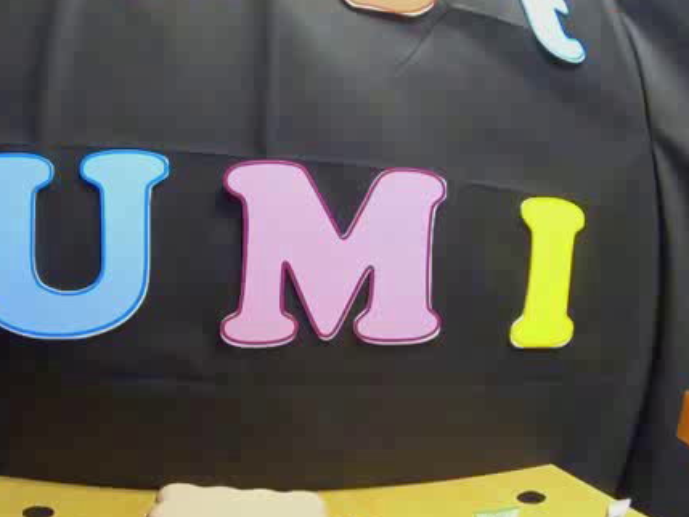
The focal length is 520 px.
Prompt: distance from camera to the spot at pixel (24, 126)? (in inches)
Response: 25.8 in.

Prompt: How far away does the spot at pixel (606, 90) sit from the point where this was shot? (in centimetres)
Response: 105.7 cm.

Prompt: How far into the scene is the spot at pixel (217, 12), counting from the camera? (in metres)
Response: 0.790 m.

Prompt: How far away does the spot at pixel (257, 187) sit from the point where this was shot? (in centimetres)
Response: 77.0 cm.

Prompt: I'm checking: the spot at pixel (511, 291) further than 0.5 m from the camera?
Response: Yes.

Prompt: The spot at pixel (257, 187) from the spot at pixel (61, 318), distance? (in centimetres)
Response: 37.5 cm.

